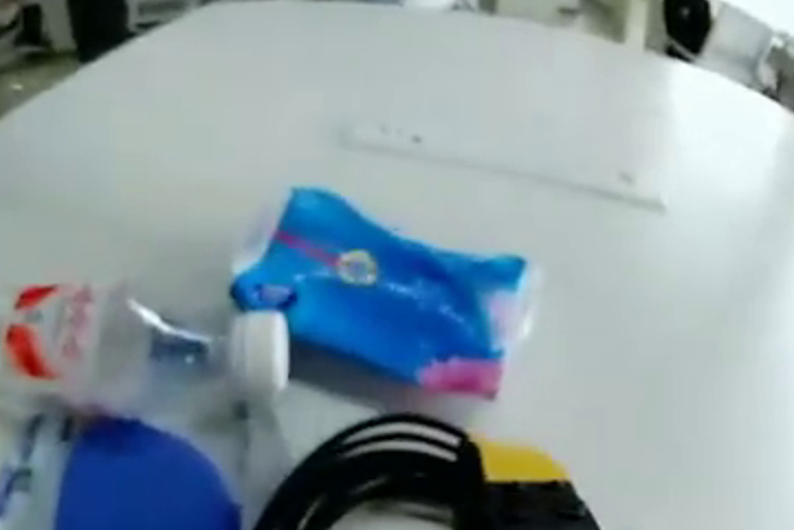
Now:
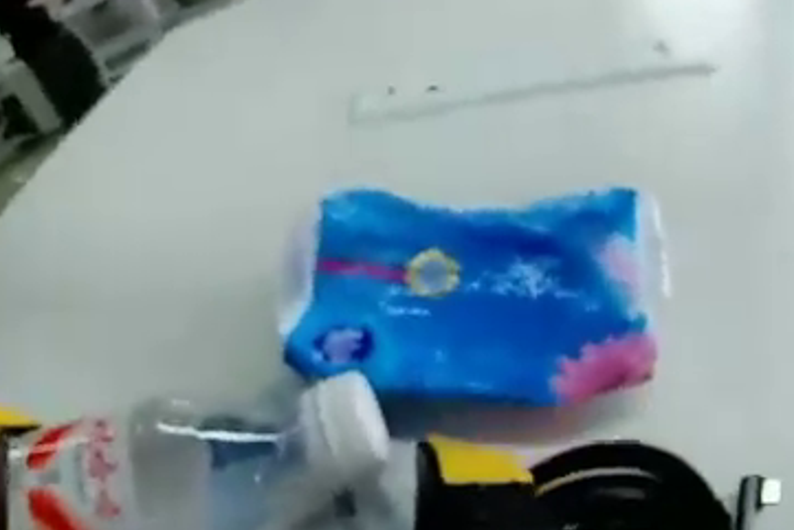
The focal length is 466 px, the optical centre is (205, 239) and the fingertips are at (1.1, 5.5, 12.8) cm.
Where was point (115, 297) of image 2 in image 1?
[99, 212]
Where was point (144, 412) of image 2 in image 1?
[121, 288]
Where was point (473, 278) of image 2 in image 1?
[387, 281]
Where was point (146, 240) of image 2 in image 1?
[139, 175]
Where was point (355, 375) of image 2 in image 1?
[278, 318]
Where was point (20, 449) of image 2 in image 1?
[7, 294]
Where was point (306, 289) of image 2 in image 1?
[262, 247]
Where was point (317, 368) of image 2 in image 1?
[251, 305]
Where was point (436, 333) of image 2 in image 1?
[346, 309]
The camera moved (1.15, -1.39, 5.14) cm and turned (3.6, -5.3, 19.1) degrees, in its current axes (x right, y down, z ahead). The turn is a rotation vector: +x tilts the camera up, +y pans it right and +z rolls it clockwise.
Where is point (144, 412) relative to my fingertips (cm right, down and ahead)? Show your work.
Match in image 1: (121, 288)
Lens distortion: too large to triangulate
Estimated depth ≈ 13.4 cm
Right of the camera ≈ -1.9 cm
Down from the camera ≈ 5.3 cm
From the fingertips = (right, down, depth) - fingertips = (-1.9, 5.3, 13.4) - (1.1, 5.5, 12.8) = (-3.0, -0.2, 0.6) cm
Is that point where the fingertips would close? maybe
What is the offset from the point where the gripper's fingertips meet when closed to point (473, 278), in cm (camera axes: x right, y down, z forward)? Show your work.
Match in image 1: (387, 281)
Lens distortion: too large to triangulate
Estimated depth ≈ 14.8 cm
Right of the camera ≈ 9.7 cm
Down from the camera ≈ 1.4 cm
From the fingertips = (right, down, depth) - fingertips = (9.7, 1.4, 14.8) - (1.1, 5.5, 12.8) = (8.6, -4.1, 2.0) cm
Is that point where the fingertips would close? no
